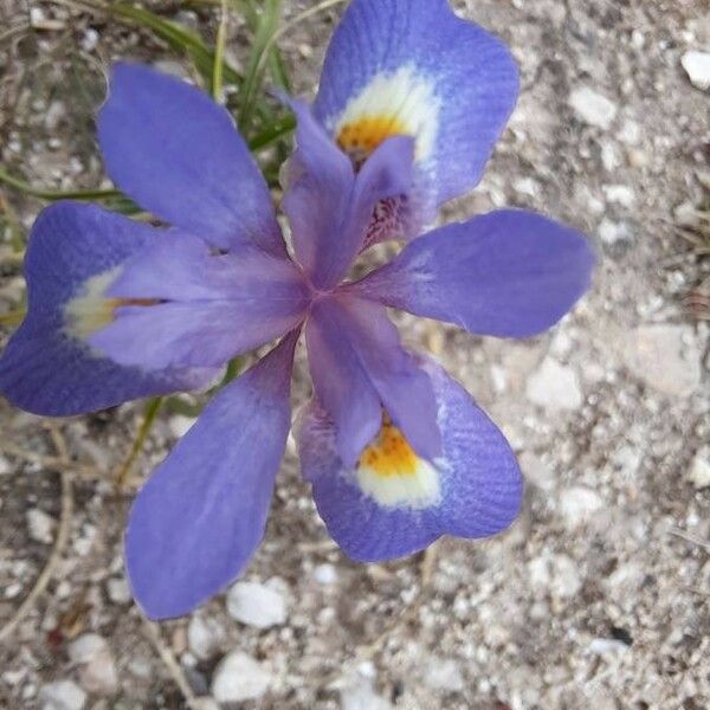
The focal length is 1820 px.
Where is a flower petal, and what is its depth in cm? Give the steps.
Pixel: (211, 494)
Edge pixels: (147, 614), (296, 333)
Apparent span = √((296 − 147)² + (614 − 333)²) = 318 px
Physical span ≈ 2.3 cm
Depth = focal length × physical span / apparent span = 1820 × 2.3 / 318 = 13.2 cm
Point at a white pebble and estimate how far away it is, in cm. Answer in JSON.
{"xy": [664, 357], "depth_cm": 18.4}
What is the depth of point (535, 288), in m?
0.125
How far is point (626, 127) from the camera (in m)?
0.187
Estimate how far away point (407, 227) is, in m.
0.138
